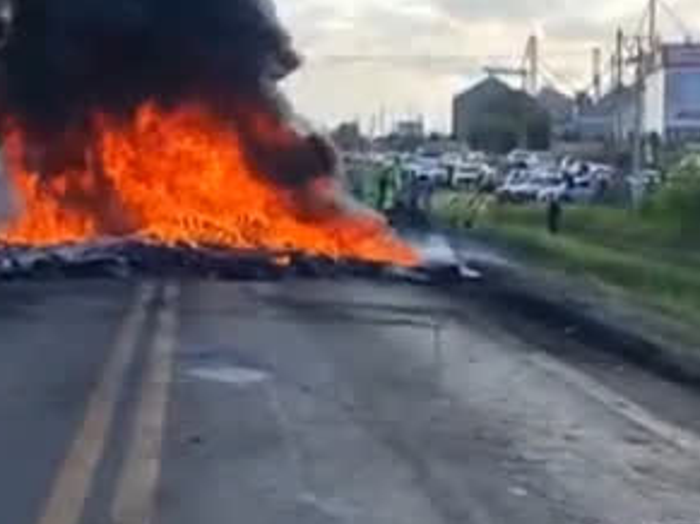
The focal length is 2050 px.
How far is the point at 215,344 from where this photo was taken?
15.9m

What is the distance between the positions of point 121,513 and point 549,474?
93.6 inches

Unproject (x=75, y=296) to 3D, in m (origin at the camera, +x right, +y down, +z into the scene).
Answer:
(-2.85, 0.37, 21.23)

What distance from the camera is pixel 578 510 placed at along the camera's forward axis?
8708mm

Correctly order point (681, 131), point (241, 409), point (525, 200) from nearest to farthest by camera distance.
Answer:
point (681, 131)
point (241, 409)
point (525, 200)

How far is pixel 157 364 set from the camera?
562 inches

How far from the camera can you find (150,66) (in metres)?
29.5

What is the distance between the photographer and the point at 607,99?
1307 cm

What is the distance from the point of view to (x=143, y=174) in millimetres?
29561

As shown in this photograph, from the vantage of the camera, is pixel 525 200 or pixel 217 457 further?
pixel 525 200

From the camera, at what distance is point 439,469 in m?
9.69

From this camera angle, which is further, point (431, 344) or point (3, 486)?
point (431, 344)

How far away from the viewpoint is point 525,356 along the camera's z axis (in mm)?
15799

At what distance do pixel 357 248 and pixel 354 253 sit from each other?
62 centimetres

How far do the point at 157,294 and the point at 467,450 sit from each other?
1147 cm

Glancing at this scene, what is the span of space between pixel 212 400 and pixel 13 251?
1309 centimetres

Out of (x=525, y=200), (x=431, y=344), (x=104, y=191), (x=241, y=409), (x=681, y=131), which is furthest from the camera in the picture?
(x=525, y=200)

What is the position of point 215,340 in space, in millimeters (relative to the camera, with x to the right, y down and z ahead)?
(-1071, 624, 16325)

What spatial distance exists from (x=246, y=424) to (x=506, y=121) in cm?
2730

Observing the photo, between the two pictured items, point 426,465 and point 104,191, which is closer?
point 426,465

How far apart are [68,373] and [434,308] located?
24.4 ft

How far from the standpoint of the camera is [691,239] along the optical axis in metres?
9.16

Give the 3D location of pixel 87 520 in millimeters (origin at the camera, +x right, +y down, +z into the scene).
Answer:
(-1029, 1018, 8029)
